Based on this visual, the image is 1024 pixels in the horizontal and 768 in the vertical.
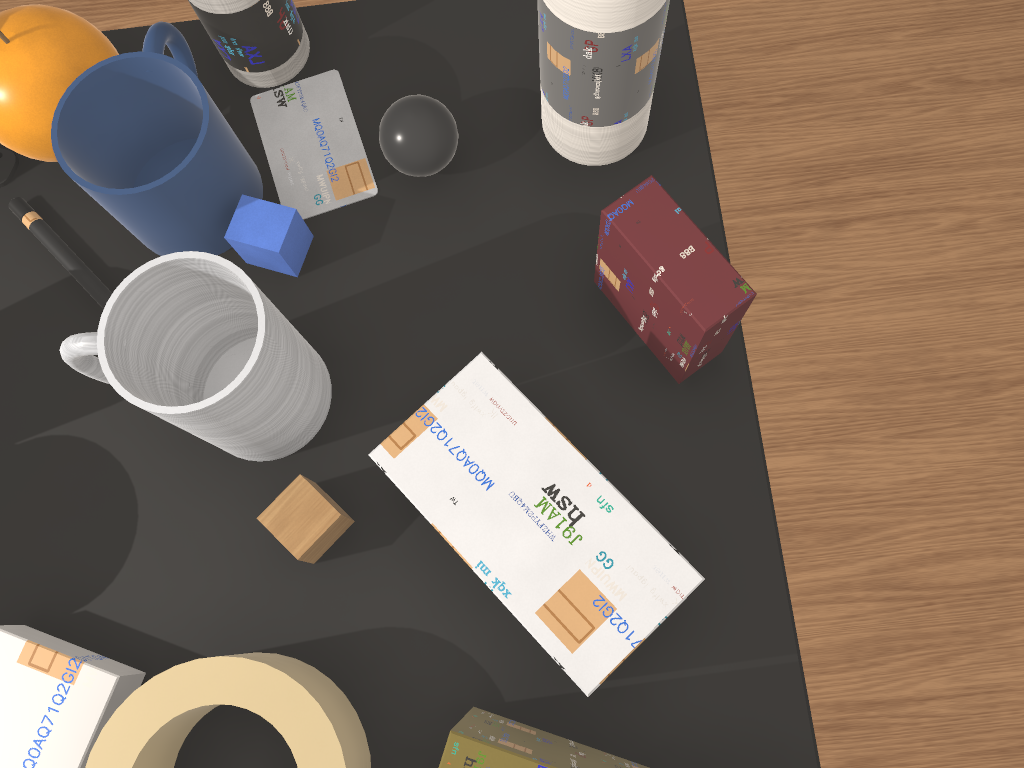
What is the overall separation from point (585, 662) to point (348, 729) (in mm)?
120

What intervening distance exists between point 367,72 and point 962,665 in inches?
48.05

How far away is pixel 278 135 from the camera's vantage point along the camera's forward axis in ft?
1.660

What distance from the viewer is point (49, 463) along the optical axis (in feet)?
1.519

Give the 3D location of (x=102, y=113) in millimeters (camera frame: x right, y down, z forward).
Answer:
(-210, -139, 453)

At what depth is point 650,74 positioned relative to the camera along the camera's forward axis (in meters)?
0.429

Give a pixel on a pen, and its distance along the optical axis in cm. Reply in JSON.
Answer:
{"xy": [60, 251], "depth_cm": 48.4}

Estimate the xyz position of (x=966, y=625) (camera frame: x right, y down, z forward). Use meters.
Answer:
(0.669, 0.355, 1.298)

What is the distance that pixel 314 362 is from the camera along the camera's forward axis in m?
0.437

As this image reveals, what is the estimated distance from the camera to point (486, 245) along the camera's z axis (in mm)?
482

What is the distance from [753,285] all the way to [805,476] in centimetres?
32.2

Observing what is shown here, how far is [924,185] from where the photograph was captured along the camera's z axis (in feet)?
4.860

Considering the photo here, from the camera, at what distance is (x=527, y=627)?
0.358 metres

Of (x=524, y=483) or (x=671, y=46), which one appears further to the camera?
(x=671, y=46)

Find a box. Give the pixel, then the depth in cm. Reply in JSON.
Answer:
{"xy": [537, 522], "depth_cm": 36.9}

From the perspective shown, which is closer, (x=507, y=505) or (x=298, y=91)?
(x=507, y=505)

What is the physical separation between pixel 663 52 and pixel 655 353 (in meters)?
0.183

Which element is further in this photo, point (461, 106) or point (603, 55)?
point (461, 106)

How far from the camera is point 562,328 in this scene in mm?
468
